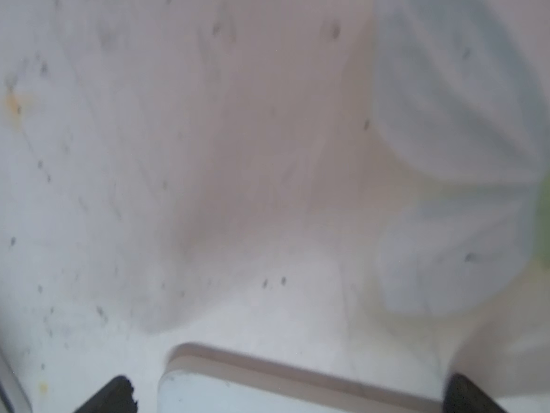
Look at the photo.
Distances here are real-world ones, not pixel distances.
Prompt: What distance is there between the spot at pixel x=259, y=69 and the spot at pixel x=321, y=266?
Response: Around 0.057 meters.

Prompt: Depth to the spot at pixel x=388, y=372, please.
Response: The camera is 0.101 meters from the spot at pixel x=388, y=372.

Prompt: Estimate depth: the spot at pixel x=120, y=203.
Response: 0.108 meters from the camera.

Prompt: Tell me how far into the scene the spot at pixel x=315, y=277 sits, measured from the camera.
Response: I'd say 0.099 meters.

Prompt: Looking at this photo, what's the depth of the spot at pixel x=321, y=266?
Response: Somewhere near 0.098 meters.

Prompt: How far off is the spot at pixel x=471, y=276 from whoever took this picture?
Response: I'd estimate 0.088 meters.

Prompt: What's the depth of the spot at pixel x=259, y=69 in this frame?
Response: About 0.088 meters.

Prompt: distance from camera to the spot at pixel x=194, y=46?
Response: Maybe 0.091 meters.

